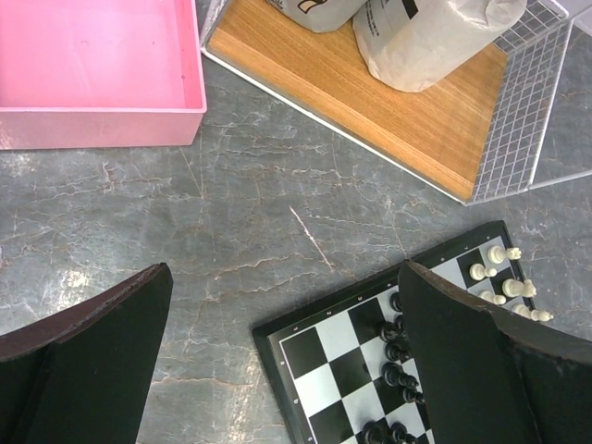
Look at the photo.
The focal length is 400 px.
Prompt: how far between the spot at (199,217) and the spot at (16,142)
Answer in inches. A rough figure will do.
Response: 5 inches

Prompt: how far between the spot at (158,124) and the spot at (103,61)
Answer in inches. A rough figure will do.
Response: 3 inches

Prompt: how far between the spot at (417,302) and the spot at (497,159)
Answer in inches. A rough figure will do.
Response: 13 inches

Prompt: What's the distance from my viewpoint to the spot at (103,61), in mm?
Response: 304 millimetres

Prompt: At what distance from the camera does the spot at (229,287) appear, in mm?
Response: 319 millimetres

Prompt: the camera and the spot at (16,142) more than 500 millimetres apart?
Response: no

